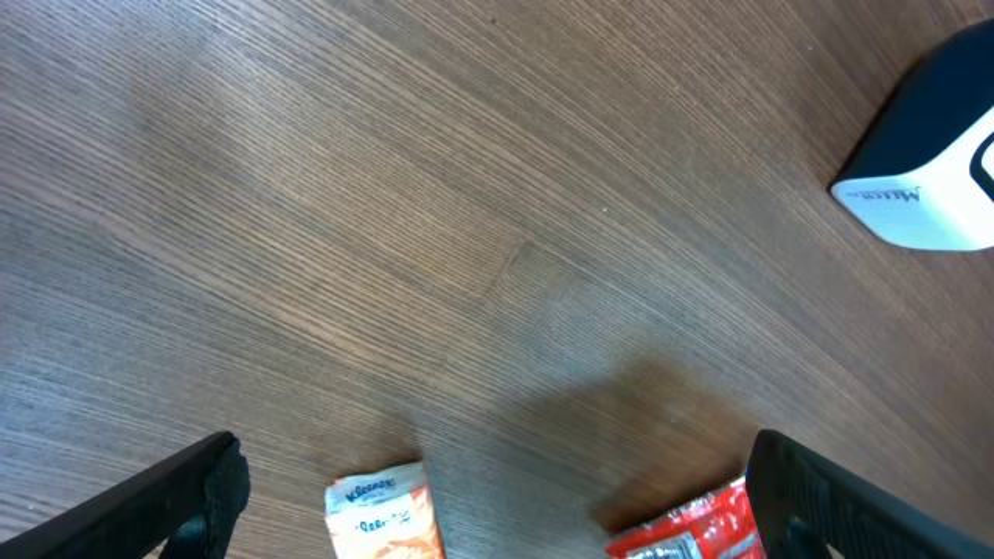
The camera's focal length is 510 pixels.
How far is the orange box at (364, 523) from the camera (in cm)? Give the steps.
Real size ≈ 5.2 cm
Endpoints: (328, 531), (432, 509)
Apparent size = √((432 − 328)² + (531 − 509)²) = 106 px
Distance from the camera = focal length × real size / apparent size = 510 × 5.2 / 106 = 25.0 cm
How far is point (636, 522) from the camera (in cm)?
33.8
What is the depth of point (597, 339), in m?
0.291
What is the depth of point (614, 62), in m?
0.253
